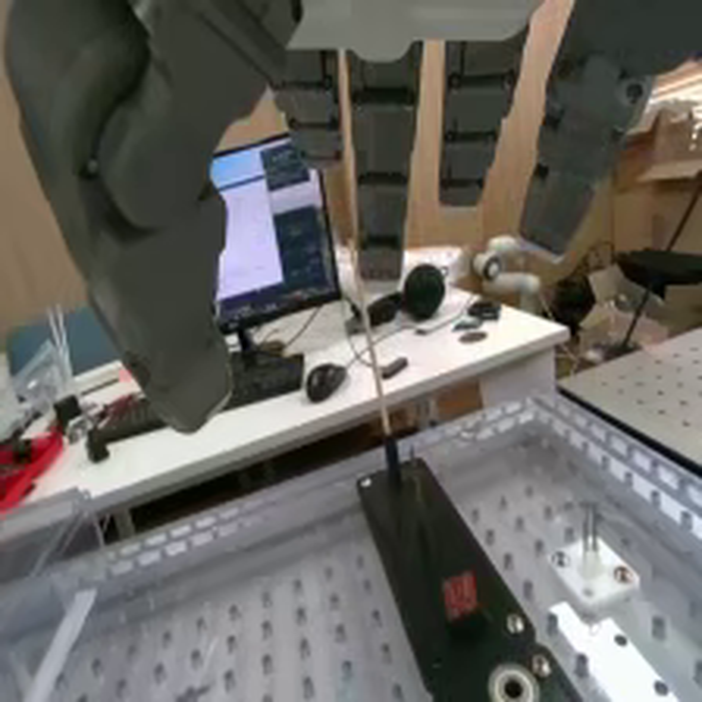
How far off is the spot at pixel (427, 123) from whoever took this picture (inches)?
98.3 inches.
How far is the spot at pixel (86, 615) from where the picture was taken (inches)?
13.6 inches.
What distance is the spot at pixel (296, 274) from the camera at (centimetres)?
103.4 centimetres.
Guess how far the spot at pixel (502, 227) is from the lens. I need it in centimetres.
288.6 centimetres.
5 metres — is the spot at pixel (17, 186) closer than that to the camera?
Yes.
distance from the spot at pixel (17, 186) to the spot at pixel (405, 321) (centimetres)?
237.2 centimetres.
